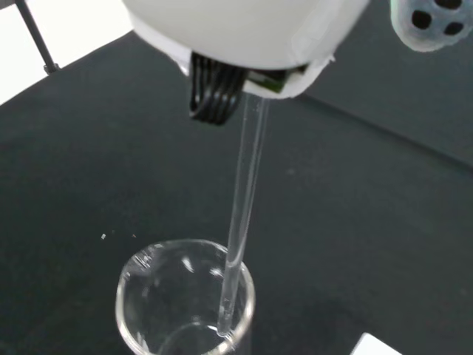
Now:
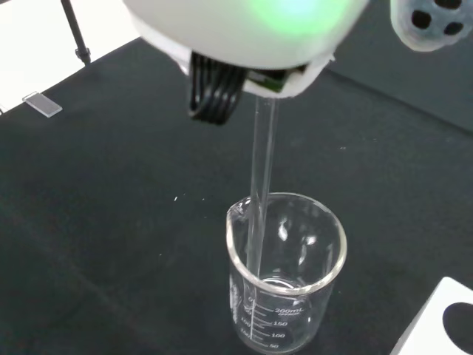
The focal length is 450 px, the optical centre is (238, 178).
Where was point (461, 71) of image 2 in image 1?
[419, 82]
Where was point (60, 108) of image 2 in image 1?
out of view
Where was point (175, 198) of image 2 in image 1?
[104, 235]
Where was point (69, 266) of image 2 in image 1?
out of view
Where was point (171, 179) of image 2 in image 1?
[102, 213]
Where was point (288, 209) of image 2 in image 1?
[199, 257]
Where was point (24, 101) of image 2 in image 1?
out of view
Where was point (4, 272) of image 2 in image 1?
out of view
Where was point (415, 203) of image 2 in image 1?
[363, 231]
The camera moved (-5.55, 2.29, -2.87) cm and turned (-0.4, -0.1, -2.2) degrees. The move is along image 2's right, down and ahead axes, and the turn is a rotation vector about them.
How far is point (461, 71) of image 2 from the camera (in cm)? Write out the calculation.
Same point in image 1: (419, 82)
Lens distortion: small
Corrected for the turn = (419, 82) rotated by (0.4, 0.1, 2.2) degrees = (424, 86)
Parallax in x = 424 − 461 = -37 px
Pixels from centre = 424 − 238 = 186 px
Depth = (focal length × move right − pixels from centre × move ahead) ÷ parallax = (450 × (-5.55) − 186 × (-2.87)) ÷ (-37) = (-2497.5 − (-533.82)) ÷ (-37) = -1963.68 ÷ (-37) = 53.1 cm
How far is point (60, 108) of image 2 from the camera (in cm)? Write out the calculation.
Same point in image 1: out of view, so can't triangulate
Depth ≈ 48.9 cm
